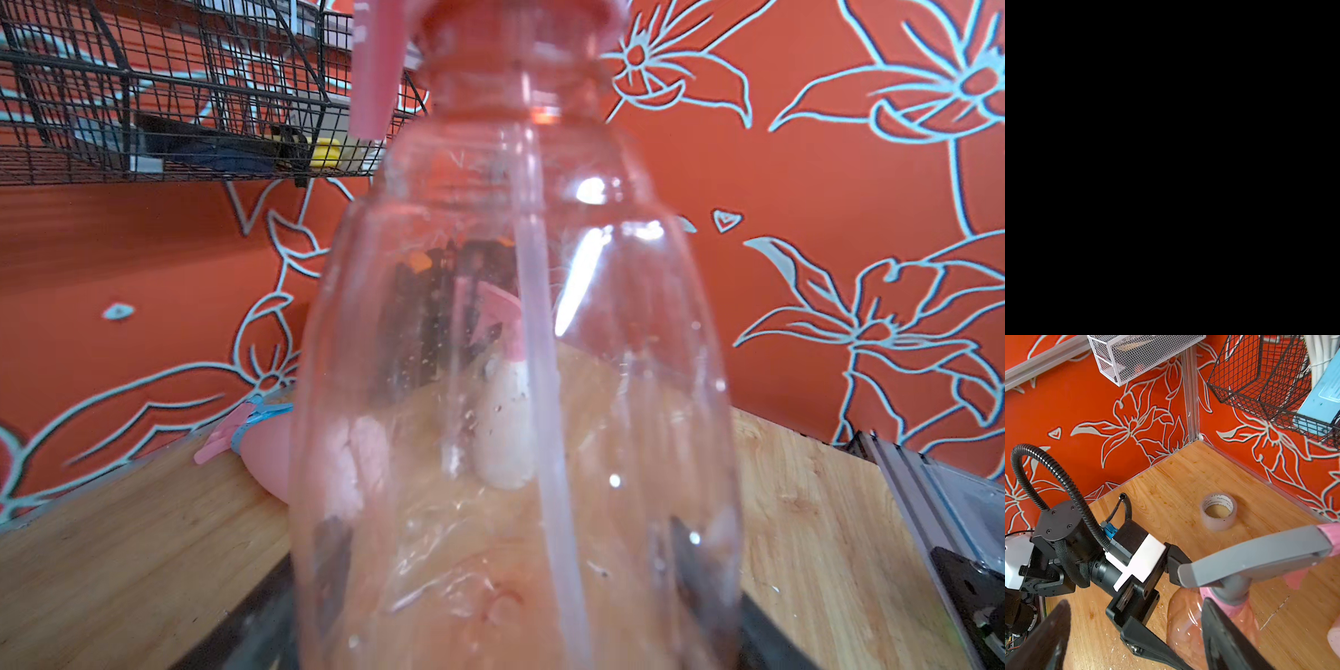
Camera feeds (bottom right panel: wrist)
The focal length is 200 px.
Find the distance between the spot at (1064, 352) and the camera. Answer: 44.3 centimetres
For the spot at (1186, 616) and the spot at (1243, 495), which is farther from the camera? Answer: the spot at (1243, 495)
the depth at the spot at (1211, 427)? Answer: 76.5 centimetres
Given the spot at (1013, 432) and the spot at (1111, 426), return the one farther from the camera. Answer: the spot at (1111, 426)
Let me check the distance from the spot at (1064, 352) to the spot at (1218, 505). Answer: 56.2 centimetres
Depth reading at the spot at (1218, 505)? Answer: 61.2 centimetres
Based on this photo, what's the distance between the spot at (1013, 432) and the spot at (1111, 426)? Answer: 29.1 centimetres
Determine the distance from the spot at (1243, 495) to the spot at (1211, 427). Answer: 28.3 centimetres
